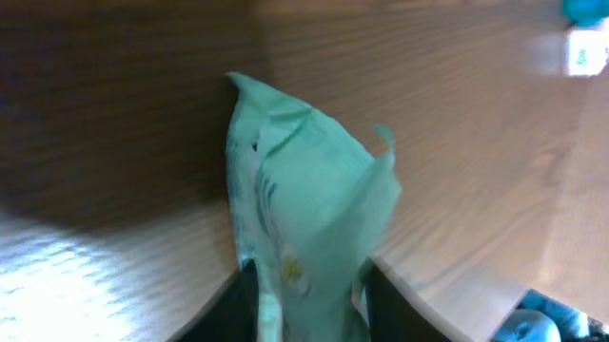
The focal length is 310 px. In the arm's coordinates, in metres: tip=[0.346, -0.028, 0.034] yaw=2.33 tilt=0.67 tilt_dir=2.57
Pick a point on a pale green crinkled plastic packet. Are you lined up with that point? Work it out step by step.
Pale green crinkled plastic packet: at (314, 191)
Going straight down, the gripper lands at: (300, 282)
Error right in the image ≈ 0.009 m
Error up in the image ≈ 0.027 m
Image right, in the arm's axes = (cos(yaw), sin(yaw)) = (cos(2.33), sin(2.33)) = (-0.688, 0.725)
Image up, in the arm's axes = (-sin(yaw), cos(yaw)) = (-0.725, -0.688)
Move = error right × image right + error up × image up = 0.009 × (-0.688, 0.725) + 0.027 × (-0.725, -0.688) = (-0.026, -0.012) m
Target = tip + move = (0.346, -0.028) + (-0.026, -0.012) = (0.320, -0.040) m
Distance to move = √((-0.026)² + (-0.012)²) = 0.029 m
Lined up (within 0.02 m)? 0.029 ≥ 0.02, so no
